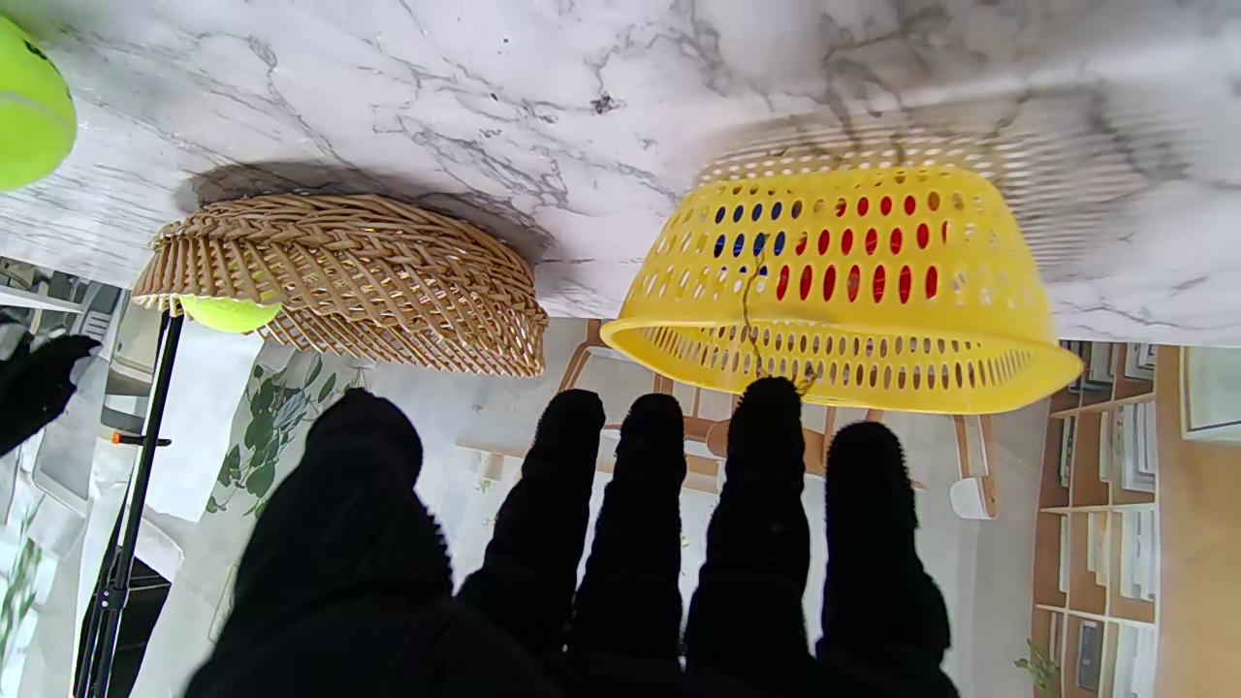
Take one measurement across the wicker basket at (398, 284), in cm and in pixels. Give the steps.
Actual size ≈ 23.4 cm
Edge pixels: (153, 245), (535, 300)
Size in the image = √((535 − 153)² + (300 − 245)²) = 386 px
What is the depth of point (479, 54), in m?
0.166
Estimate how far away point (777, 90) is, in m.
0.160
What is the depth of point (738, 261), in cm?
17.8
